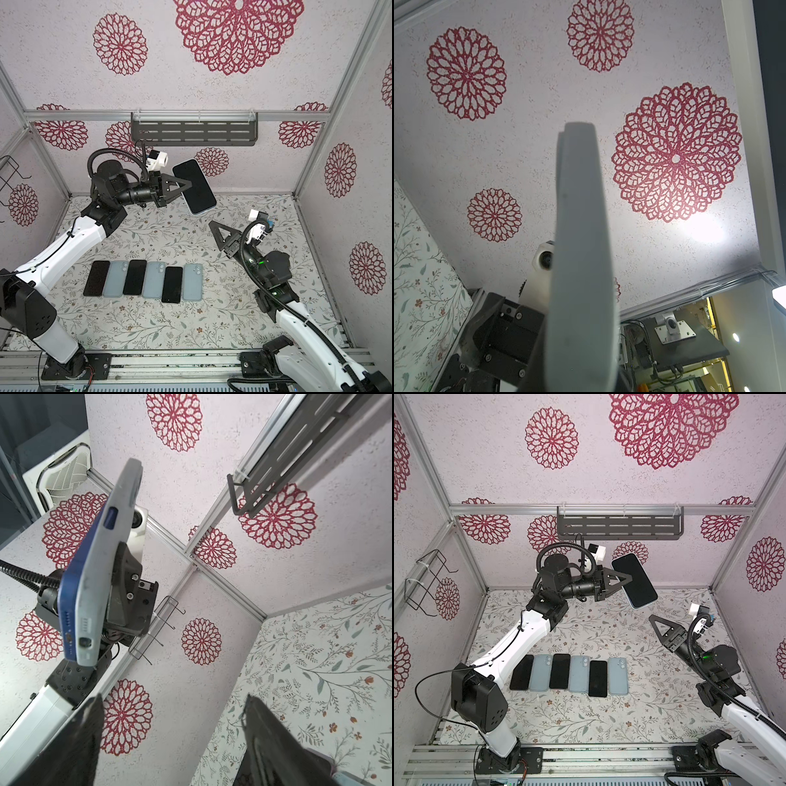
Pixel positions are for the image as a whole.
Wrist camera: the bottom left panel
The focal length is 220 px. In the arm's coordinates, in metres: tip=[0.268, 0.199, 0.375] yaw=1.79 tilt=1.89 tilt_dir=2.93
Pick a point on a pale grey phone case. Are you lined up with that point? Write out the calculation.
Pale grey phone case: at (99, 564)
Spot straight below the gripper: (172, 709)
Gap right in the picture: about 0.025 m, ignoring height (the point only appears left of the landing spot because of the viewpoint)
Gap up in the picture: about 0.006 m
Picture right, in the arm's axes = (cos(yaw), sin(yaw)) = (cos(1.79), sin(1.79)) = (-0.217, 0.976)
Picture up, in the arm's axes = (-sin(yaw), cos(yaw)) = (-0.976, -0.217)
Move = gap right * picture right + gap up * picture up = 0.025 * (-0.217, 0.976) + 0.006 * (-0.976, -0.217) = (-0.011, 0.023) m
Target = tip + move = (0.268, 0.199) + (-0.011, 0.023) = (0.257, 0.222) m
Length of the move = sqrt((-0.011)^2 + 0.023^2) = 0.025 m
Lined up (within 0.02 m)? 0.025 >= 0.02, so no
